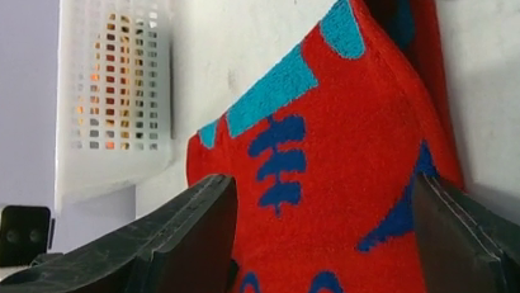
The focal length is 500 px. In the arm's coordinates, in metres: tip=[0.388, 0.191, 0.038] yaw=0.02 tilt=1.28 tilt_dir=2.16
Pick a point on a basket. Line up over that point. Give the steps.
Basket: pixel (113, 131)
Going straight down, the gripper lands at: (399, 178)
Gap right in the picture ≈ -0.370 m
Gap up in the picture ≈ 0.028 m
Picture right, in the arm's axes = (cos(yaw), sin(yaw)) = (cos(0.02), sin(0.02)) = (1.000, 0.020)
Picture up, in the arm's axes = (-sin(yaw), cos(yaw)) = (-0.020, 1.000)
Move = gap right × picture right + gap up × picture up = -0.370 × (1.000, 0.020) + 0.028 × (-0.020, 1.000) = (-0.371, 0.021) m
New position = tip + move = (0.388, 0.191) + (-0.371, 0.021) = (0.017, 0.212) m
Distance to move = √((-0.371)² + 0.021²) = 0.372 m
Lined up before the move (within 0.02 m)? 0.372 ≥ 0.02, so no
